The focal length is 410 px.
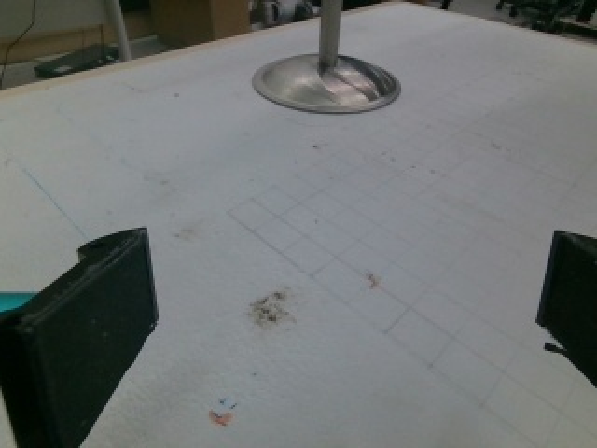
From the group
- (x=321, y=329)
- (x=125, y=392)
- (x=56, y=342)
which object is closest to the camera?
(x=56, y=342)

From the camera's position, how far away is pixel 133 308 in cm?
8.4

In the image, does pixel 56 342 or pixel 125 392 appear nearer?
pixel 56 342

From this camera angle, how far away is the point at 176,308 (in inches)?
7.65

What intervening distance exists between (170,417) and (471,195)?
0.737 feet

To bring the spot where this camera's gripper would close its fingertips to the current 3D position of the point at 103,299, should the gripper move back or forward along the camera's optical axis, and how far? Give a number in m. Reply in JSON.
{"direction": "back", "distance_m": 0.039}

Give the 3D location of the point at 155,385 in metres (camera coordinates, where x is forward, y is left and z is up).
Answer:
(0.165, 0.058, -0.065)

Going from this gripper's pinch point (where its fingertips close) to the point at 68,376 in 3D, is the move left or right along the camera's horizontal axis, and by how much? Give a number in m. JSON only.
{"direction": "left", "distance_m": 0.048}

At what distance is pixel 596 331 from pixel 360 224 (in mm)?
175

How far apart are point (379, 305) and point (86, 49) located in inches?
92.66

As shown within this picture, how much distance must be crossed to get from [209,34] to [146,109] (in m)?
2.006

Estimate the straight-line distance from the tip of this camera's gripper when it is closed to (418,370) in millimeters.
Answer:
91

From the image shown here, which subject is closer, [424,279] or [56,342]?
[56,342]

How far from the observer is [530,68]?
0.479 metres

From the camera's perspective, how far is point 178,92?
38.4cm

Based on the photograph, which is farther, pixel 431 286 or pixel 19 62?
pixel 19 62

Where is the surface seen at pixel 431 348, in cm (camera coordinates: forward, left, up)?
(18.2, -6.0, -5.6)

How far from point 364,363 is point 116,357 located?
0.397ft

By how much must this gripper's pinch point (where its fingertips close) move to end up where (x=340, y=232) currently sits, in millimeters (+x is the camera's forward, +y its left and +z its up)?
(127, -13, 2)

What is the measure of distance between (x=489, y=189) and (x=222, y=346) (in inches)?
8.25

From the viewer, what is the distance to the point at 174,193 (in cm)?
26.4

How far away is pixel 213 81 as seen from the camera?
408mm

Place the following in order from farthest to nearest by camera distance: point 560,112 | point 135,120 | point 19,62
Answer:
point 19,62 > point 560,112 > point 135,120

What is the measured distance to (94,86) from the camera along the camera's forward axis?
1.279 feet

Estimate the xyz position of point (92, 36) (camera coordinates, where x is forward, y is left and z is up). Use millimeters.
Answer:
(2058, 1044, 951)

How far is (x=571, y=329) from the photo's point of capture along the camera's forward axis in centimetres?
7.8

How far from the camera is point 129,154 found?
299mm
